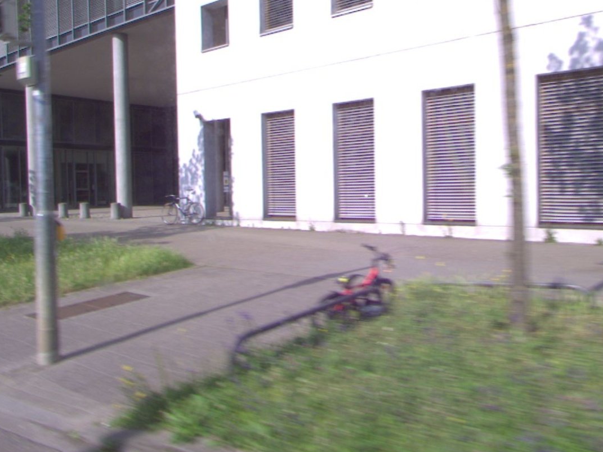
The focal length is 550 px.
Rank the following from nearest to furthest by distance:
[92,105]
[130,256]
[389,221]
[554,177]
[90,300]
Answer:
[90,300] → [130,256] → [554,177] → [389,221] → [92,105]

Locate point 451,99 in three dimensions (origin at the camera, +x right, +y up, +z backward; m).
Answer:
(3.45, 2.80, -12.31)

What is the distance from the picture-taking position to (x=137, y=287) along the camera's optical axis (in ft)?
27.3

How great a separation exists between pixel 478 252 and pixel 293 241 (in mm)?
4513

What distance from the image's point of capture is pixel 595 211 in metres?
9.82

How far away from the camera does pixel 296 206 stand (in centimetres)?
1529

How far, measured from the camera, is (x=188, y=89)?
18.3 metres

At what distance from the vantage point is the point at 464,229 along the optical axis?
11.6m

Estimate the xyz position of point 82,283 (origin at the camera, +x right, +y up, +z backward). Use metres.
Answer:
(-3.05, -0.77, -8.44)

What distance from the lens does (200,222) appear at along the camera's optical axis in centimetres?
1823

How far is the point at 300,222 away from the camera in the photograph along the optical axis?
1508cm

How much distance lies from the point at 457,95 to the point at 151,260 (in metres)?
7.19

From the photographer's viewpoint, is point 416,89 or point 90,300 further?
point 416,89

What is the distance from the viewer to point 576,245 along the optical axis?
9.92m

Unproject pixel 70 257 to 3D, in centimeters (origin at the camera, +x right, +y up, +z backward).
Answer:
(-386, -50, -1013)

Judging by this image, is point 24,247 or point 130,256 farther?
point 24,247

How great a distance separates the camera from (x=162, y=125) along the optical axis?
42.6 meters

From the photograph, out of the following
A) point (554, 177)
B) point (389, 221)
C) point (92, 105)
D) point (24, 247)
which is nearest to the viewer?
point (554, 177)

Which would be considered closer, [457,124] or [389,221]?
[457,124]

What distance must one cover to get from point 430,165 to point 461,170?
0.85 metres

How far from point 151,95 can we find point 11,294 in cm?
3250

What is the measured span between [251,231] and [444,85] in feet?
21.0

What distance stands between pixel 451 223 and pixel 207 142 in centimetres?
899
